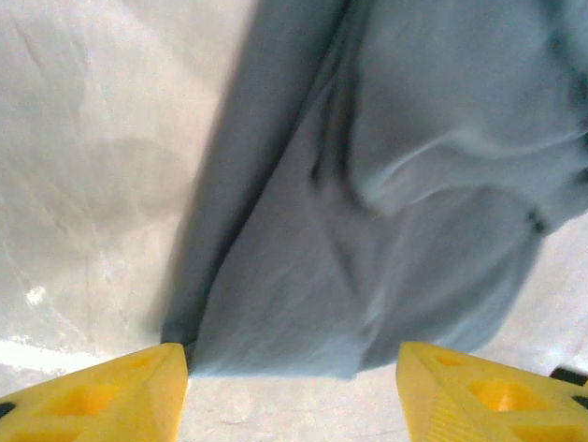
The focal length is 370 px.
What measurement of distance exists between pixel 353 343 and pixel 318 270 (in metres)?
0.041

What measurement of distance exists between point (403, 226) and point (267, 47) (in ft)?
0.309

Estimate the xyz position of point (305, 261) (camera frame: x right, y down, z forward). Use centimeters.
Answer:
(0.4, 1.6, 14.3)

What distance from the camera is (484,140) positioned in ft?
0.503

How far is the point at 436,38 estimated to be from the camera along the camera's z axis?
132 mm

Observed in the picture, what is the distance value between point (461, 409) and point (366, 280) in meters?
0.096

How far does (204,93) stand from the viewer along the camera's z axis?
119 millimetres

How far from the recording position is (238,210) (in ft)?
0.461

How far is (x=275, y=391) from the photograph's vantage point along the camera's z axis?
185 mm

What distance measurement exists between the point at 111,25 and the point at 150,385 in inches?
3.65

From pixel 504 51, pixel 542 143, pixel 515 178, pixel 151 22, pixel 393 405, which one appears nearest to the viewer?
pixel 151 22

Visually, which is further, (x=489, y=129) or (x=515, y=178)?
(x=515, y=178)

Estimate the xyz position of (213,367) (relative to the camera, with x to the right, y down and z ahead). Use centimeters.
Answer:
(-2.9, 5.3, 13.2)

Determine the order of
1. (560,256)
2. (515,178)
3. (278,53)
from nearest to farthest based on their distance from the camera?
(278,53)
(515,178)
(560,256)

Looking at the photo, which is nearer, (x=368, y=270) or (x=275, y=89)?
(x=275, y=89)

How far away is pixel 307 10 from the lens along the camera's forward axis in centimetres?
13.0

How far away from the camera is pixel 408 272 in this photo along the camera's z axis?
18.7cm

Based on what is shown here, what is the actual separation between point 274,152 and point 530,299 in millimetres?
330

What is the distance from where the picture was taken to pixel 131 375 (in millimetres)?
72

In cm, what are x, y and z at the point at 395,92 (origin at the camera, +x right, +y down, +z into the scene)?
(3.6, -4.6, 13.0)

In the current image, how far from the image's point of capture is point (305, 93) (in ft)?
0.460

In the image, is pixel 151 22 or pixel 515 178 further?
pixel 515 178

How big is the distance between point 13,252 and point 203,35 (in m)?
0.085
